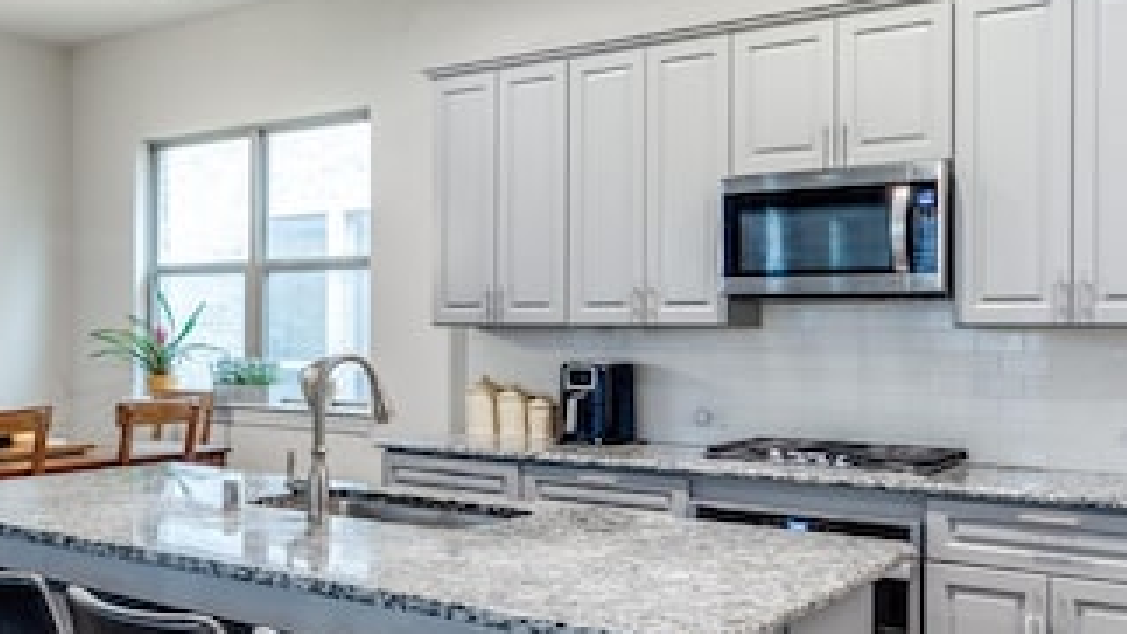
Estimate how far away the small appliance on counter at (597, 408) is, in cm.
473.8
